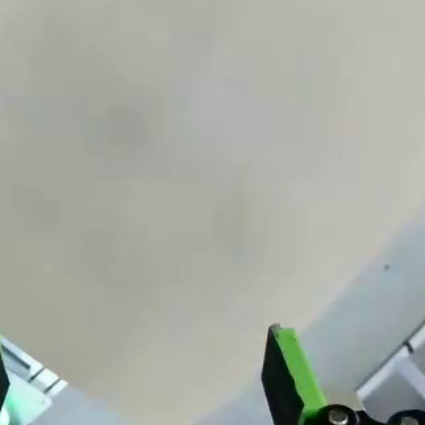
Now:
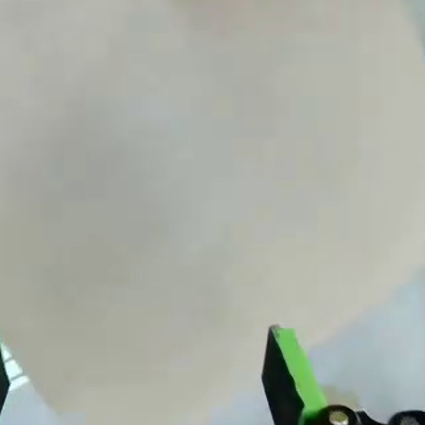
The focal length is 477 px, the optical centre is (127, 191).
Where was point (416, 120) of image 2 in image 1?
[411, 11]
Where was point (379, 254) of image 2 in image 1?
[404, 166]
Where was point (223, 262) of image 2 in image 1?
[238, 221]
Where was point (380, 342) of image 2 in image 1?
[421, 220]
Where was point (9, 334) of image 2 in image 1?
[40, 351]
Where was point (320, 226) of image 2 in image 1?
[334, 155]
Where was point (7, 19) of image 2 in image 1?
out of view
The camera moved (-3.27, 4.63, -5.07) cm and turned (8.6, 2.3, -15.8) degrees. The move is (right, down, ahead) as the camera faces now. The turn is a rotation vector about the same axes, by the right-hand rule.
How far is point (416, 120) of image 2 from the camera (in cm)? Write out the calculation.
Same point in image 1: (411, 11)
Lens distortion: too large to triangulate
Depth ~ 49.7 cm
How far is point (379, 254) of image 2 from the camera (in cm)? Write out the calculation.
Same point in image 1: (404, 166)
Lens distortion: too large to triangulate
Depth ~ 51.8 cm
